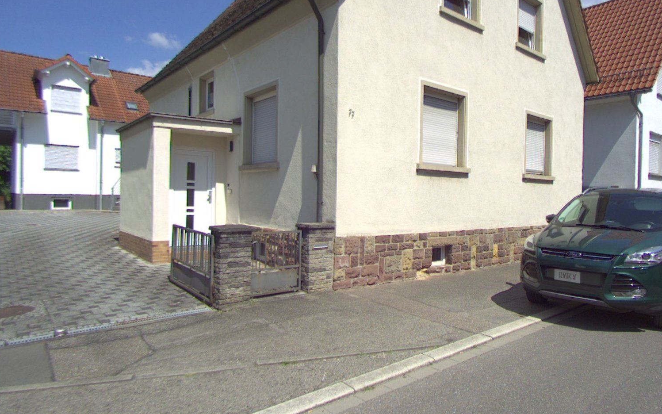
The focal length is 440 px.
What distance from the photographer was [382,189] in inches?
279

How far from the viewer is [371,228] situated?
6948 millimetres

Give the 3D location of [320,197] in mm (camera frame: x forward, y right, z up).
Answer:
(6703, -143, 142)

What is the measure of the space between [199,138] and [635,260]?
25.8 ft

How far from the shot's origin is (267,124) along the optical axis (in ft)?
27.9

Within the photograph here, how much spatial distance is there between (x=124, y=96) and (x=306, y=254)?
2363 centimetres

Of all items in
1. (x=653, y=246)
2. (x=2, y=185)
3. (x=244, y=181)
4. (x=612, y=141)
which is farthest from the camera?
(x=2, y=185)

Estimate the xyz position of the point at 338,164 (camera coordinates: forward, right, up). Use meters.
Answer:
(6.54, 0.11, 0.61)

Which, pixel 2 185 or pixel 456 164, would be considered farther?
pixel 2 185

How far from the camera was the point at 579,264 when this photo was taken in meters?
5.09

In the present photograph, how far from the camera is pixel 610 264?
4.85 m

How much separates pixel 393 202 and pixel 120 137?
6668 mm

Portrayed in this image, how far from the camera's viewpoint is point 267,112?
8.55 m

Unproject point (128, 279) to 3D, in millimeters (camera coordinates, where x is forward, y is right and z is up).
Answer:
(6914, -3072, -1060)

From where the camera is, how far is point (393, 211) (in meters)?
7.26

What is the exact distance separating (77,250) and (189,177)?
2.97 meters

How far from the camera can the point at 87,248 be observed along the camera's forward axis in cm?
1000

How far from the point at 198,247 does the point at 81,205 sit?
2074cm

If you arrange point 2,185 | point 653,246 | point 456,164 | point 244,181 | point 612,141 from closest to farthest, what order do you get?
point 653,246
point 456,164
point 244,181
point 612,141
point 2,185

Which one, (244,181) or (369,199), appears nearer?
(369,199)

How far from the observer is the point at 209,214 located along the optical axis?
9.51 metres

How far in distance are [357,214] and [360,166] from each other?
0.71 meters
